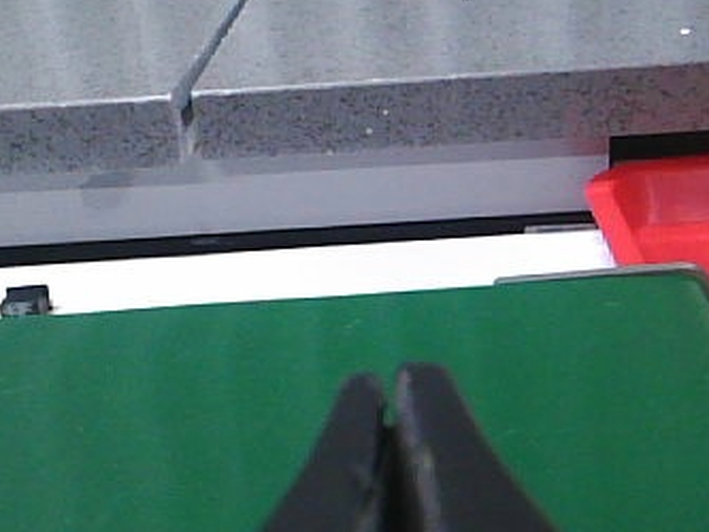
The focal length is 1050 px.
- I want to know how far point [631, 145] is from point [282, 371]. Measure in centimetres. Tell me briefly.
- The direct distance between point [631, 145] and point [282, 371] works out to 27.5 cm.
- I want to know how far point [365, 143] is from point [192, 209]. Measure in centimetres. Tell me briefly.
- The direct distance between point [365, 143] and point [192, 209] works out to 10.6 cm.
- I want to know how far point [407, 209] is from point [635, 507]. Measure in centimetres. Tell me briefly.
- The direct distance between point [407, 209] and point [635, 507] works out to 30.5 cm.
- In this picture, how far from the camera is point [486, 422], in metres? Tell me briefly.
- The camera is separated from point [486, 422] by 0.320 m.
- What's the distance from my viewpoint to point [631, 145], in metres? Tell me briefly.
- Point [631, 145] sits 0.546 m from the camera.
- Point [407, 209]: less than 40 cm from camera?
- nope
